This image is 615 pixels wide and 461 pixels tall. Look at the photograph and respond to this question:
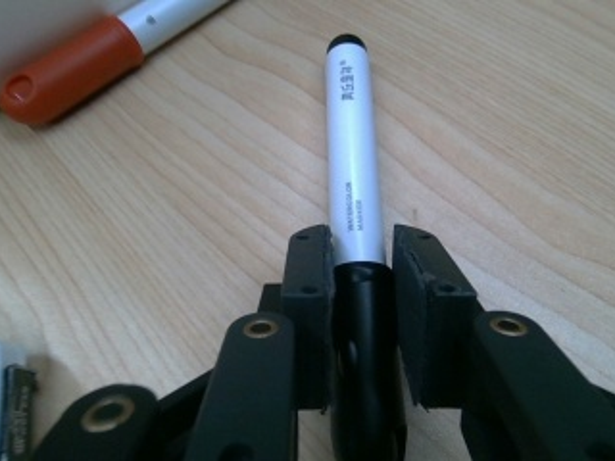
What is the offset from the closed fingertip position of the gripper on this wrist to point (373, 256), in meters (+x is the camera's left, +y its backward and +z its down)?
(-0.001, 0.020, -0.001)

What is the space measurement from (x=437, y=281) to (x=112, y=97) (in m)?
0.134

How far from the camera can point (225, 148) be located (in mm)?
139

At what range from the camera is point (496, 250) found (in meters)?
0.119

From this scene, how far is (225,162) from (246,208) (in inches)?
0.75

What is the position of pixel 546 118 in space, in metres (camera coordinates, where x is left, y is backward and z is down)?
(-0.084, -0.142, -0.039)

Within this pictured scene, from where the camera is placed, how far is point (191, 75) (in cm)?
15.5

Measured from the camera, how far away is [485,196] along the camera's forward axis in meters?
0.128

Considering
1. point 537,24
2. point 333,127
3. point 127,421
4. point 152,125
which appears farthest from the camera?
point 537,24

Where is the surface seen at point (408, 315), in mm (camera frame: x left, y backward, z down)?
(-19, -78, 16)

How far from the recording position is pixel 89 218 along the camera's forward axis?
0.421 feet

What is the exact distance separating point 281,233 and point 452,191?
55mm

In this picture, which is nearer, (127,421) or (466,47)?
(127,421)

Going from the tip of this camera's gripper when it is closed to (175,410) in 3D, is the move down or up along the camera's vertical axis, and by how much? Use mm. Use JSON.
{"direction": "down", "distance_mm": 20}

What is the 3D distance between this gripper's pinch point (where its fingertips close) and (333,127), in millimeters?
36

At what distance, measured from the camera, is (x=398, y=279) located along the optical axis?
8.6 cm

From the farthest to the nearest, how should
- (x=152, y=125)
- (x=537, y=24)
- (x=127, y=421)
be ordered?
(x=537, y=24), (x=152, y=125), (x=127, y=421)

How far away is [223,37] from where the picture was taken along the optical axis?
0.164 meters

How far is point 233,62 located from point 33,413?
126 millimetres

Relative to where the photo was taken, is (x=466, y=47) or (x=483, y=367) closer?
(x=483, y=367)

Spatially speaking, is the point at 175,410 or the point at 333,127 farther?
the point at 333,127

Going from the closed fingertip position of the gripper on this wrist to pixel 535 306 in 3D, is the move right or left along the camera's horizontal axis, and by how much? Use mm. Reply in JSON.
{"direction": "right", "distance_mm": 49}

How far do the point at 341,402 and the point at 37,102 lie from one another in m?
0.128

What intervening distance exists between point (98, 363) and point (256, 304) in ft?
0.139

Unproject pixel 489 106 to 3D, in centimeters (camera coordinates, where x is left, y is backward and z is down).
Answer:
(-6.4, -14.5, -4.4)

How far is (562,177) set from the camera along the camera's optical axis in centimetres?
13.0

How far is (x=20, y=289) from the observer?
0.389ft
